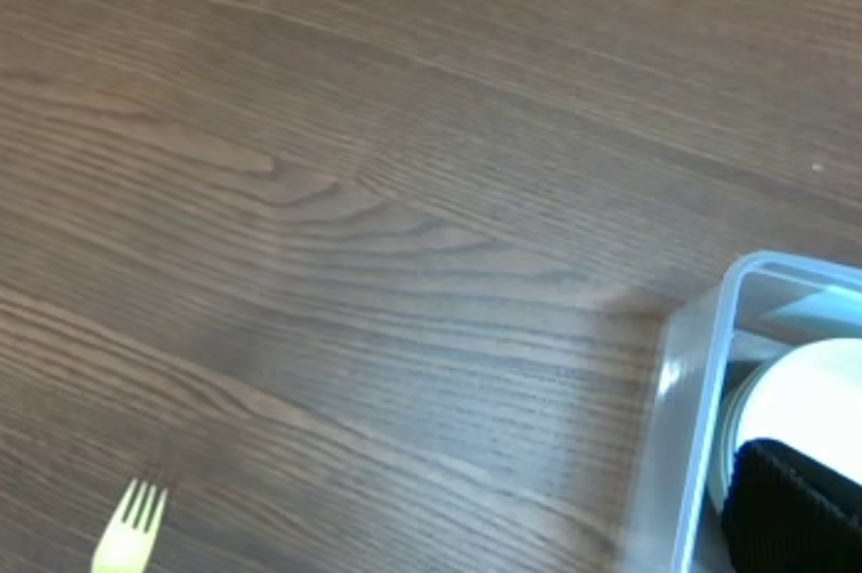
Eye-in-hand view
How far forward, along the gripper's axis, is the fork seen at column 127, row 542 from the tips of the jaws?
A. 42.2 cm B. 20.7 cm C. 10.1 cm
B
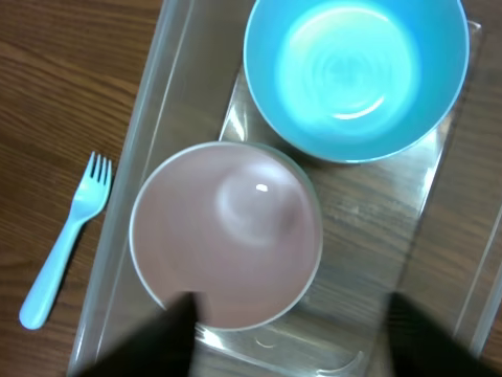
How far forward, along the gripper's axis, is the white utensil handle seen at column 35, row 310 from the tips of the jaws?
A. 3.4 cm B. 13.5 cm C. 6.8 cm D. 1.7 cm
B
